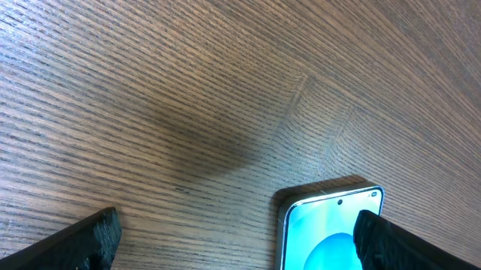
Question: Along the tool's pointing axis, how far past the tip is the phone at (318, 214) (inches)? Reply in plain English.
Answer: 1 inch more.

Question: Figure out whether the phone at (318, 214) lies left or right of the hand. Reply in plain English.
Answer: Right, judging by the image.

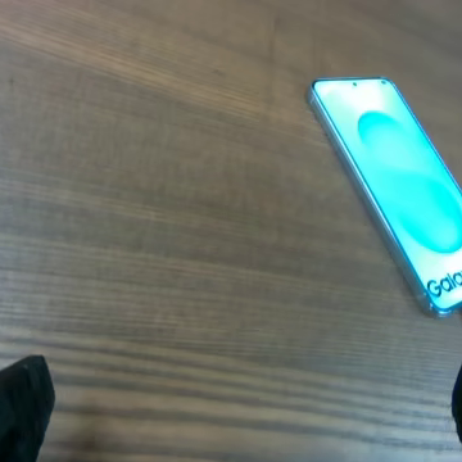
Question: Along the tool's pointing axis, how far past the tip is the phone at (436, 239) (inches)? Reply in plain English.
Answer: 5 inches more.

Question: Figure out whether the phone at (436, 239) lies left or right of the hand. Reply in plain English.
Answer: Right, judging by the image.

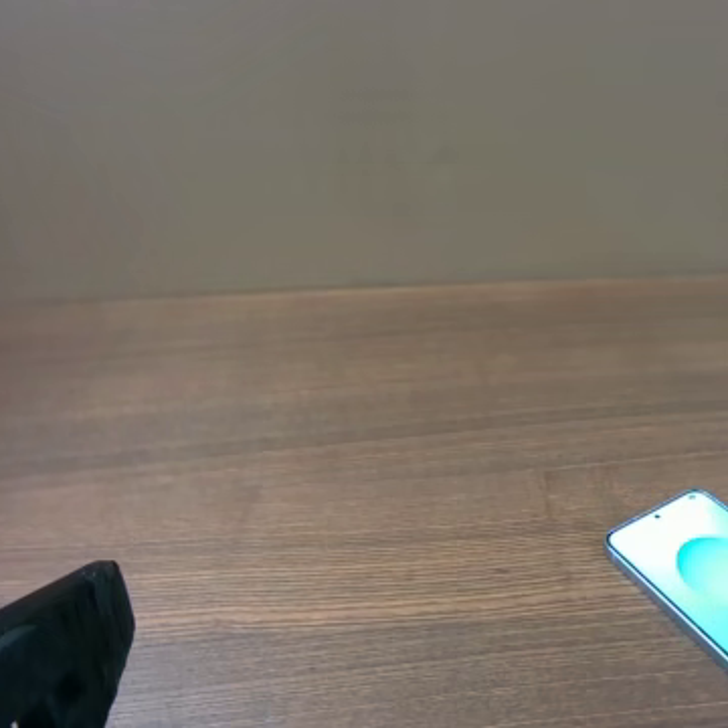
Question: Along the tool's pointing axis, how far past the tip is the phone at (692, 553) (inches)? Reply in plain English.
Answer: 7 inches more.

Question: Figure out whether the phone at (692, 553) lies left or right of the hand. Reply in plain English.
Answer: Right, judging by the image.

